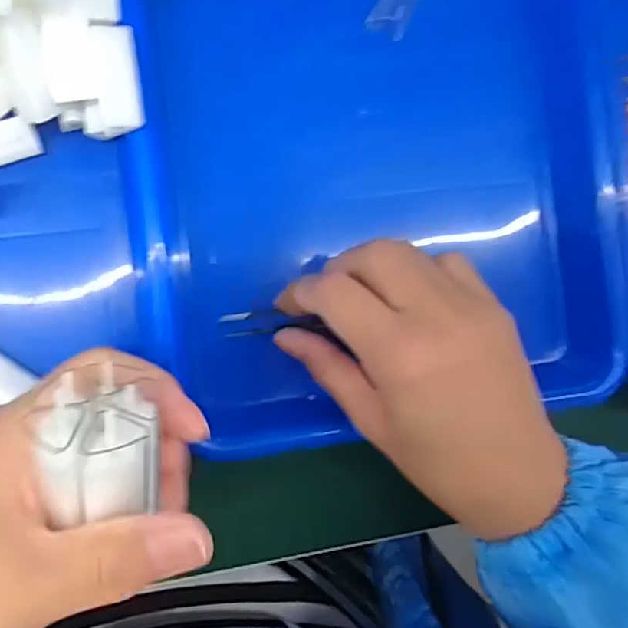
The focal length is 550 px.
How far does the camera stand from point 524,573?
238 mm

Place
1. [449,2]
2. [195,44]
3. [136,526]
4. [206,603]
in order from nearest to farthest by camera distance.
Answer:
1. [136,526]
2. [195,44]
3. [449,2]
4. [206,603]

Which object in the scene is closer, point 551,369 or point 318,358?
point 318,358

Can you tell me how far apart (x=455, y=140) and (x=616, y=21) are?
110 millimetres

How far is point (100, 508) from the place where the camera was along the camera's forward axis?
0.550ft

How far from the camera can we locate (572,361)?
335 mm

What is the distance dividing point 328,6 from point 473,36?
8.1cm

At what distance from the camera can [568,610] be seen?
23.3 centimetres

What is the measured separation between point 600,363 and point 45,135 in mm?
314

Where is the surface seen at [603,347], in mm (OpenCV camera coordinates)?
(150, 16, 325)

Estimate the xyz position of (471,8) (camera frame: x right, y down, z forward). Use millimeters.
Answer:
(83, -169, 306)

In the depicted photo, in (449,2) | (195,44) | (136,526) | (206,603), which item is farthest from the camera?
(206,603)

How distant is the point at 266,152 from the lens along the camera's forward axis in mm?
303

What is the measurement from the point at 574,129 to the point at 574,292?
89mm

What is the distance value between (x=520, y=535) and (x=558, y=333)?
5.47 inches

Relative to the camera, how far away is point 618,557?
0.750 feet

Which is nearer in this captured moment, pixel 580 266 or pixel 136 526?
pixel 136 526

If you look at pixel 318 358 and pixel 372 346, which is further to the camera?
pixel 318 358

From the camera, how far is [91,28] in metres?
0.221

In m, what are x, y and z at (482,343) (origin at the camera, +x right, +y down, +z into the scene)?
(0.068, 0.011, 0.249)

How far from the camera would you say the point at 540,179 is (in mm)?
329

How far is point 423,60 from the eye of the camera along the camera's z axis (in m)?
0.309

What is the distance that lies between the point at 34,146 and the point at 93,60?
0.055 metres
